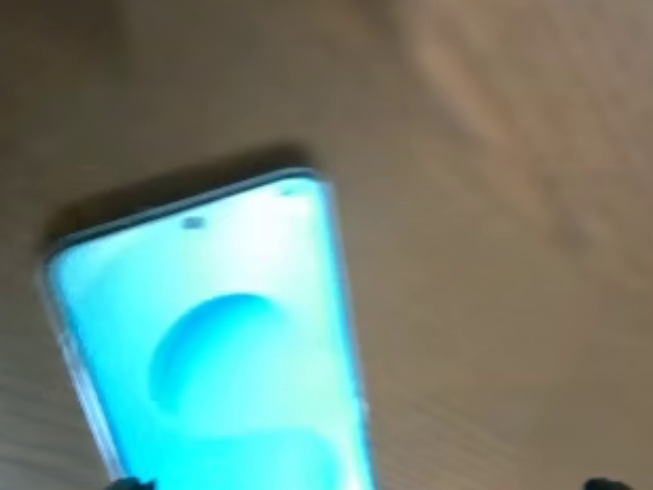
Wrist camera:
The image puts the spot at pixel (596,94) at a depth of 244 mm.
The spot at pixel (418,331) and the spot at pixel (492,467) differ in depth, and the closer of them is the spot at pixel (418,331).
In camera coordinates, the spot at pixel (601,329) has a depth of 286 mm.
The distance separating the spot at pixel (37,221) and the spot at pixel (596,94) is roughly 189 mm.
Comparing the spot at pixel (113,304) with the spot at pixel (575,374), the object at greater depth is the spot at pixel (575,374).
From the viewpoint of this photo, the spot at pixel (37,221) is 157 mm away.
